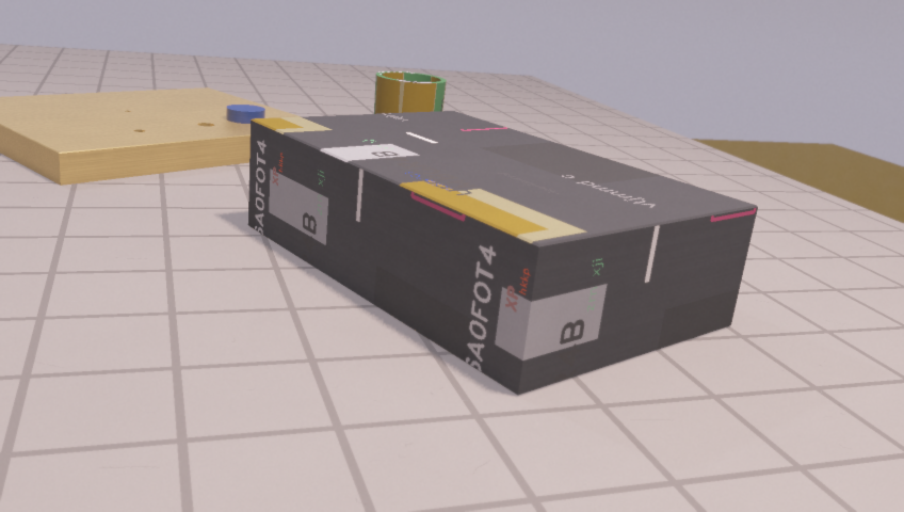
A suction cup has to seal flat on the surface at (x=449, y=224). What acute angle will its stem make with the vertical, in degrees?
90°
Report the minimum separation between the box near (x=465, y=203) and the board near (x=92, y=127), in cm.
11.5 centimeters
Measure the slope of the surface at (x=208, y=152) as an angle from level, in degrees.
90°
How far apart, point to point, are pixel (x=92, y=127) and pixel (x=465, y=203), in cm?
33.6 centimeters
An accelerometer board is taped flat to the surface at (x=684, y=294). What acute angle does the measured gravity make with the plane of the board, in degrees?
0°
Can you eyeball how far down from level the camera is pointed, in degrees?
19°
